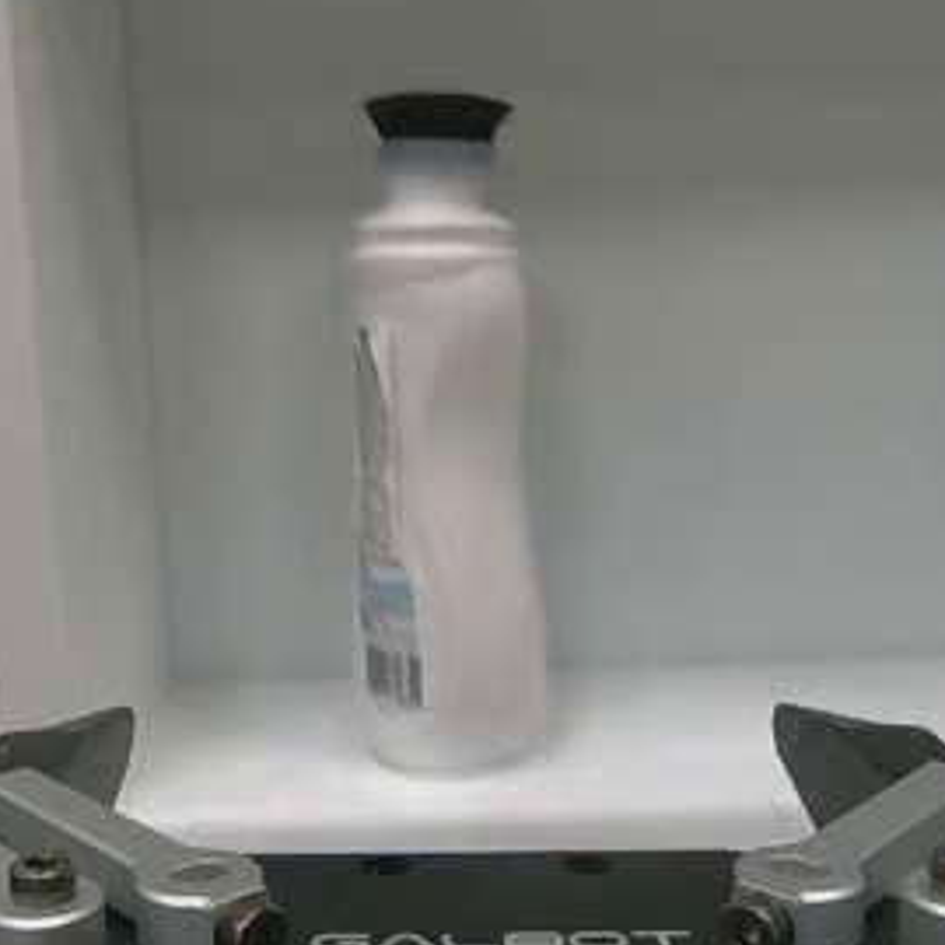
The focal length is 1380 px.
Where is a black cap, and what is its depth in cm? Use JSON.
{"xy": [439, 117], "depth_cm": 29.3}
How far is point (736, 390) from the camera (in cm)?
36.2
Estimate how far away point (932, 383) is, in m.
0.359
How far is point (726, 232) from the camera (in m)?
0.357
